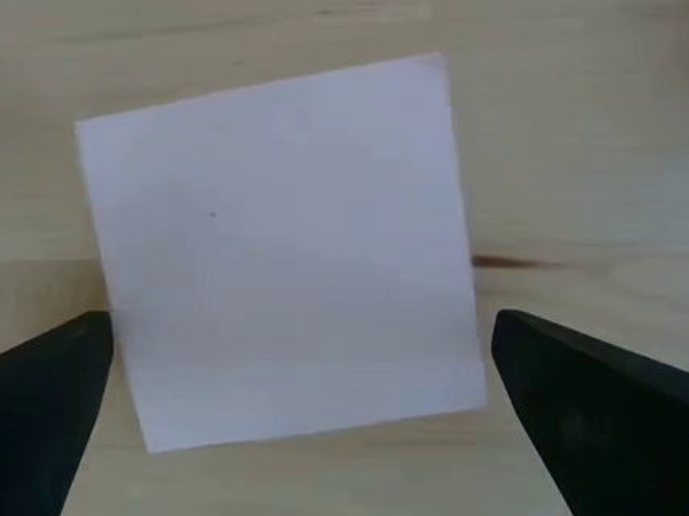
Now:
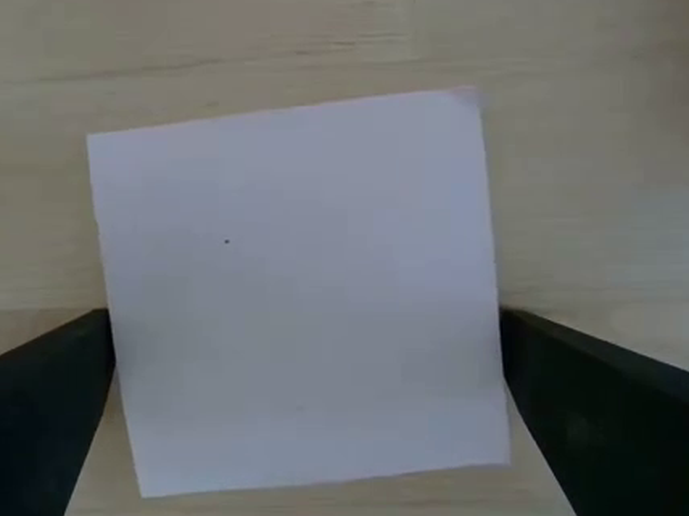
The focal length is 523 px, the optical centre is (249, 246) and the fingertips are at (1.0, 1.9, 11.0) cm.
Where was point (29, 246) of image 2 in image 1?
[54, 206]
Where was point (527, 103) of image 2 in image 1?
[530, 65]
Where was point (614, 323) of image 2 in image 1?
[610, 276]
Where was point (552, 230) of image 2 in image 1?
[553, 187]
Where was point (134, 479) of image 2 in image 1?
[141, 437]
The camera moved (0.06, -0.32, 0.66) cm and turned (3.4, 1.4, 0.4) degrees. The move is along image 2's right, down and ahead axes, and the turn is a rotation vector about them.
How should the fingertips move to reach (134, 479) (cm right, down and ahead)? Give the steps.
Same point in image 1: (141, 437)
Lens distortion: too large to triangulate
Estimated depth ≈ 11.3 cm
Right of the camera = (x - centre x) · depth / focal length = (134 - 249) · 11.3 / 523 = -2.5 cm
Down from the camera = (y - centre y) · depth / focal length = (479 - 246) · 11.3 / 523 = 5.0 cm
From the fingertips = (right, down, depth) - fingertips = (-2.5, 5.0, 11.3) - (1.0, 1.9, 11.0) = (-3.5, 3.1, 0.3) cm
Would closing now pinch that exact spot? no
